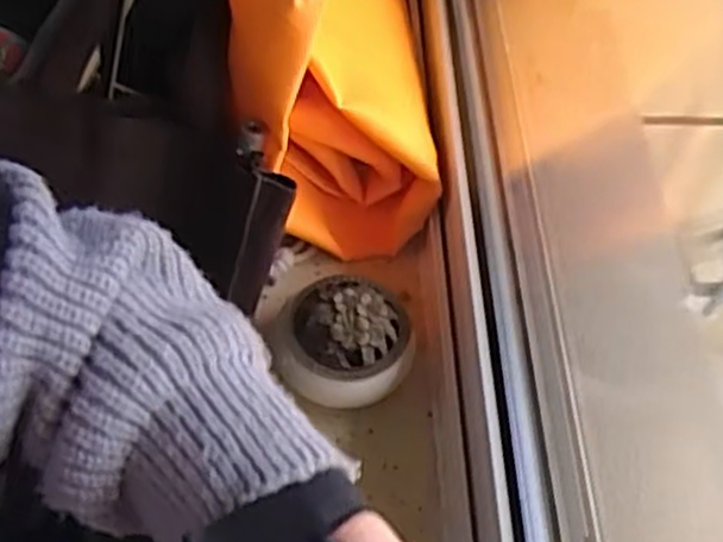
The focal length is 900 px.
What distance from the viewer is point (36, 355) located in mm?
331

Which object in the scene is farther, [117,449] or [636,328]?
[636,328]

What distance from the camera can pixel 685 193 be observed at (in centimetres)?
142.7

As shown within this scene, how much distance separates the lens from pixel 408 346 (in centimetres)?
57.8

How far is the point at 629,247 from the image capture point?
2.190ft

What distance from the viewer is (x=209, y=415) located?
346 millimetres

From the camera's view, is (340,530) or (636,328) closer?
(340,530)

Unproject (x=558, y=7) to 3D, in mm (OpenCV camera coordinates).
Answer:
(227, -304, 1051)

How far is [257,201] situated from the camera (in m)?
0.553

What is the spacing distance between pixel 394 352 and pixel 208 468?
241 millimetres

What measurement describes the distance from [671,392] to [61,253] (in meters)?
0.389

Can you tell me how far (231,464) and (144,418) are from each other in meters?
0.038

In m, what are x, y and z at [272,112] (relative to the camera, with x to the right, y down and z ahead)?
(-0.053, -0.095, 0.538)

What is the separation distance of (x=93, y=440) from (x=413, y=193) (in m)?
0.371

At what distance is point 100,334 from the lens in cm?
34.6

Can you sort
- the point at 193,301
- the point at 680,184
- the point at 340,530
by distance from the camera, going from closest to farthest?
the point at 340,530, the point at 193,301, the point at 680,184

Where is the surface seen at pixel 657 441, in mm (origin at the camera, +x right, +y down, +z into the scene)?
(210, 122, 650)

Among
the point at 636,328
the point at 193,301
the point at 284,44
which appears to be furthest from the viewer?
the point at 636,328

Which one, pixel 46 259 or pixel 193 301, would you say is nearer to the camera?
pixel 46 259

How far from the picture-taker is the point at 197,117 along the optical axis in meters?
0.564

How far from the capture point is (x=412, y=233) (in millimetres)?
666

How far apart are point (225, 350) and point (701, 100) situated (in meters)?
1.084

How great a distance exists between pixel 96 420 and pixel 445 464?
30.2 cm
